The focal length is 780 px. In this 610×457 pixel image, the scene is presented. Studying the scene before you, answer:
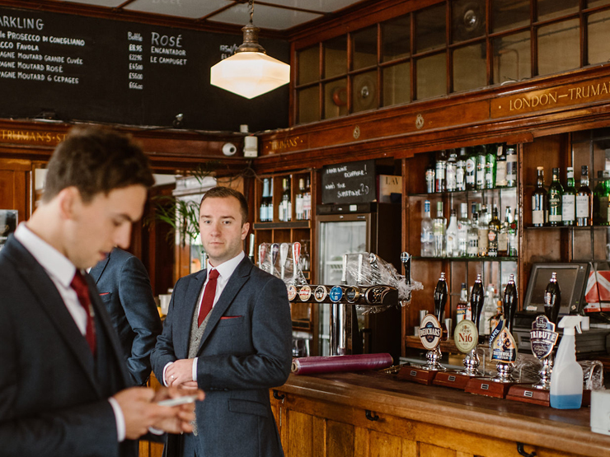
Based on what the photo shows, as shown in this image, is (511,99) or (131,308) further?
(511,99)

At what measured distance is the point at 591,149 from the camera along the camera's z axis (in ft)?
17.0

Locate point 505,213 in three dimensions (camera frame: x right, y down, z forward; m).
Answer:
(1.41, -0.10, 5.59)

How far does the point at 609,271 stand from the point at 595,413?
2899 mm

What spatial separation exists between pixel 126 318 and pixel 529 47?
3.39m

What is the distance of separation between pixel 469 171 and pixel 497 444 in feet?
10.9

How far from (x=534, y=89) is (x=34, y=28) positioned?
359 cm

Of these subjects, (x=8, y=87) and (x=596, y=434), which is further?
(x=8, y=87)

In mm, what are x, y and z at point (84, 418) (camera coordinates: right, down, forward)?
(-430, 371, 1478)

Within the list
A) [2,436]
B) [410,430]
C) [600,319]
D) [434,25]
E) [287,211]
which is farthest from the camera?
[287,211]

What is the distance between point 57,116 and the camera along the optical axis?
5.80m

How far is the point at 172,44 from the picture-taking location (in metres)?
6.26

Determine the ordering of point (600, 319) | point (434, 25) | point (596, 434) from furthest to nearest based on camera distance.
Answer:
1. point (434, 25)
2. point (600, 319)
3. point (596, 434)

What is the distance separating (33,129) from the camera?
6.10 metres

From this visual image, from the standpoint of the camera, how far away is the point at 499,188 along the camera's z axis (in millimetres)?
5518

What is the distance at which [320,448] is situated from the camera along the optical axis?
3.19m

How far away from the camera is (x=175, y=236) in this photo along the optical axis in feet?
33.4

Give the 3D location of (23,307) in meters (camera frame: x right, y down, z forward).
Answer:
(-0.54, 0.15, 1.47)

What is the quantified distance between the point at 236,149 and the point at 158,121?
91 cm

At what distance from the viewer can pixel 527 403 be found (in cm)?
275

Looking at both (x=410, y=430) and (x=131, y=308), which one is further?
(x=131, y=308)

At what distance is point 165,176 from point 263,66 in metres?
6.83

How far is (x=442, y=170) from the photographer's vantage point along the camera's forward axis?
5.81m
